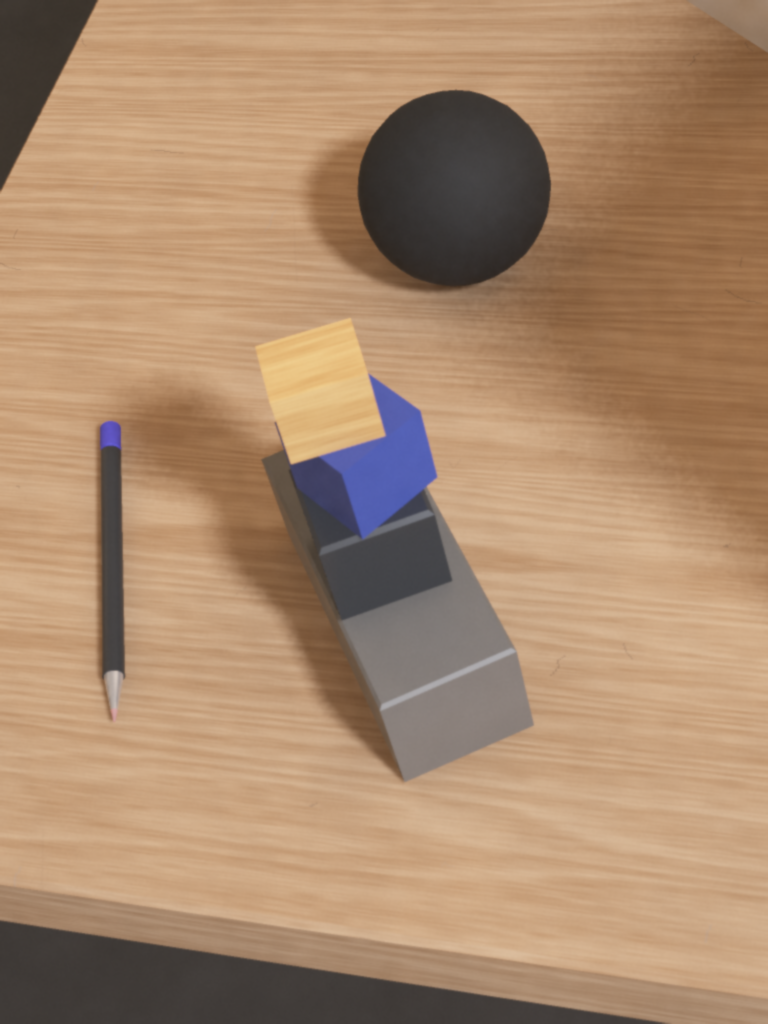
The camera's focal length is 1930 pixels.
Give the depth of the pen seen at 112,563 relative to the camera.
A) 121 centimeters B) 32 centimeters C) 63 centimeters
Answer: C)
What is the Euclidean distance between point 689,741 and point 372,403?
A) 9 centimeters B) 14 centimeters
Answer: B)
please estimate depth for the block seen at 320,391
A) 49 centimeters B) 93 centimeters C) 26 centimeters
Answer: A)
